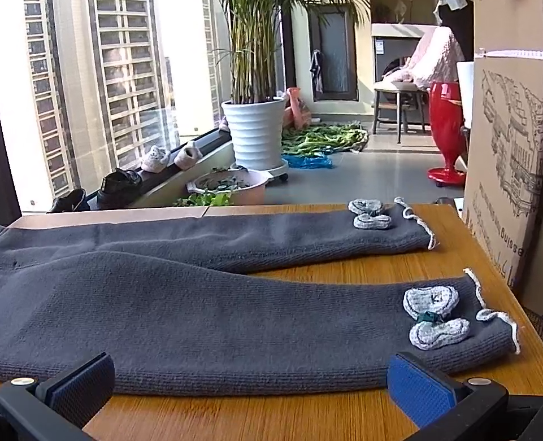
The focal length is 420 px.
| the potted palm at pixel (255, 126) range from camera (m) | 2.04 |
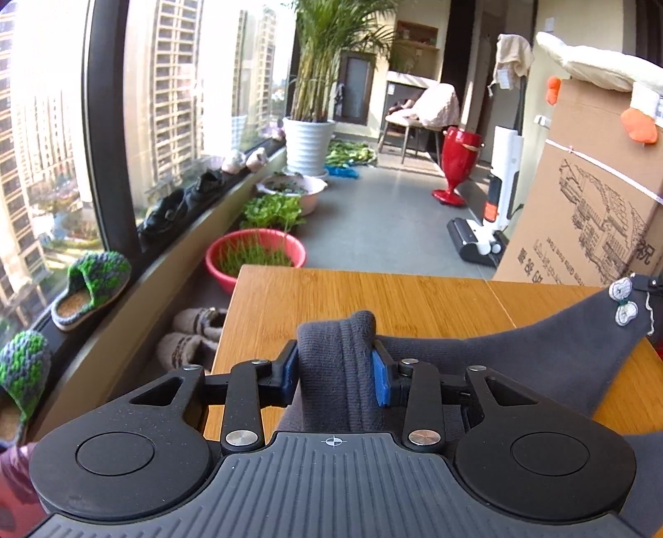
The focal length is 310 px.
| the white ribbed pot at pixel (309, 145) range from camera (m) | 1.74 |
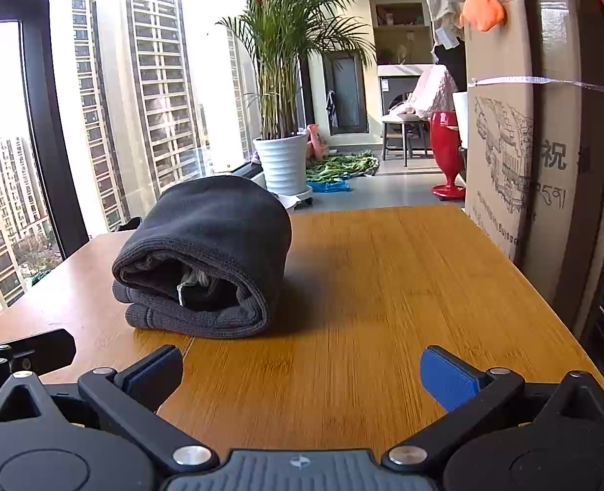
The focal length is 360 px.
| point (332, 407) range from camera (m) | 0.18 |
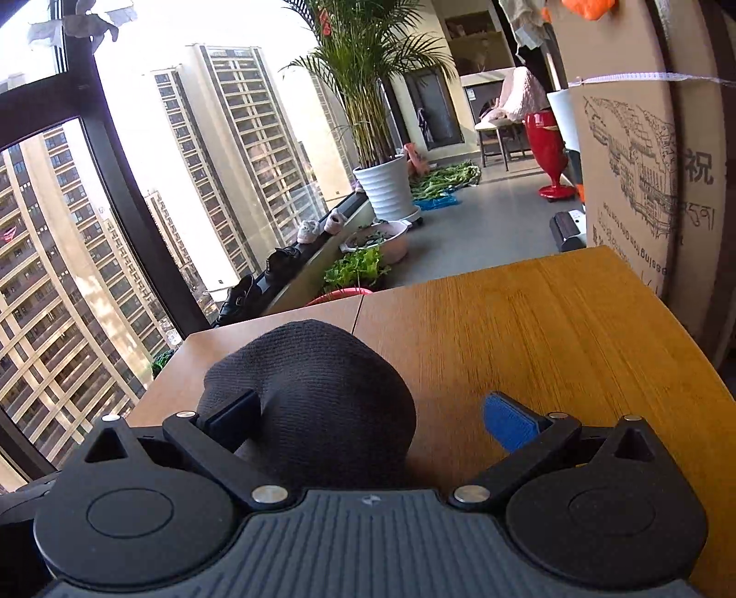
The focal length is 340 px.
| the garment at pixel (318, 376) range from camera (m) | 0.13 |
